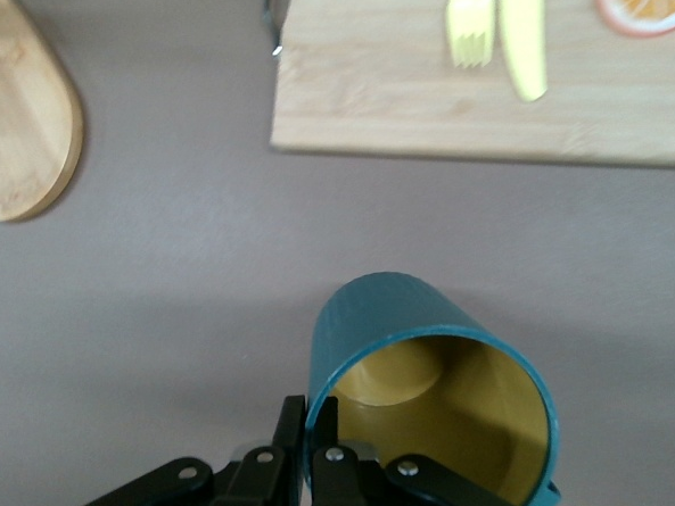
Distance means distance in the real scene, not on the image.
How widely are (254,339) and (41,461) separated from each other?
19.9 cm

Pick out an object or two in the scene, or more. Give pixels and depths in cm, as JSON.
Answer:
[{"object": "ribbed teal cup", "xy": [428, 384], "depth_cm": 23.4}]

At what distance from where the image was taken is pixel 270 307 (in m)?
0.299

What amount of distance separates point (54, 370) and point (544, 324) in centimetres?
35.2

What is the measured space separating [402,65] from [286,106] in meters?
0.078

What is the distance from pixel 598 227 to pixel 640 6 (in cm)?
12.5

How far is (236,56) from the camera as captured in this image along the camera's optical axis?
1.022 feet

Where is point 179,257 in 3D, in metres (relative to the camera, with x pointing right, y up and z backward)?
(-0.113, -0.003, -0.315)

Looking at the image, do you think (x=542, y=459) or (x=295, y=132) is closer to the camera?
(x=542, y=459)

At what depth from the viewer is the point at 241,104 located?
30.9 cm

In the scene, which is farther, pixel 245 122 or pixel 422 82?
pixel 245 122

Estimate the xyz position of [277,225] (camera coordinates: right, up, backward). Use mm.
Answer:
(-41, 18, -300)

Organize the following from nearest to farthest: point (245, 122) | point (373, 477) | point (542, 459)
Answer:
point (373, 477) < point (542, 459) < point (245, 122)

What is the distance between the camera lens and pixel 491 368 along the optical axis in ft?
0.632

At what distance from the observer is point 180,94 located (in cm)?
31.9

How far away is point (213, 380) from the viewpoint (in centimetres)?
30.5

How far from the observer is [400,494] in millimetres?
104

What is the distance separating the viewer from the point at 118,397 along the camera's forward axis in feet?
1.051
